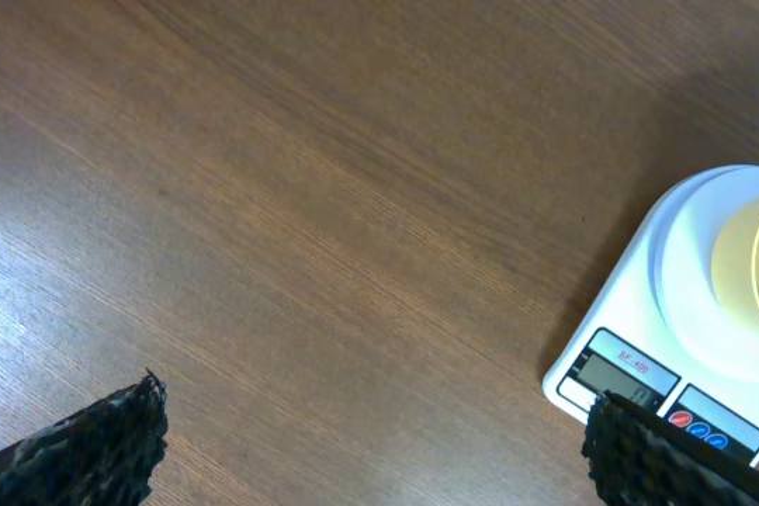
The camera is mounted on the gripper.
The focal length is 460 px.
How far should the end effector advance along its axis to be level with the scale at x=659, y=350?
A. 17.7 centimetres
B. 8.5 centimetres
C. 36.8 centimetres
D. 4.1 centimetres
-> A
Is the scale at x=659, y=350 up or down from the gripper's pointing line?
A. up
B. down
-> B
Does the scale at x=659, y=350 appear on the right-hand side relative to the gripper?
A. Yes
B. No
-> A
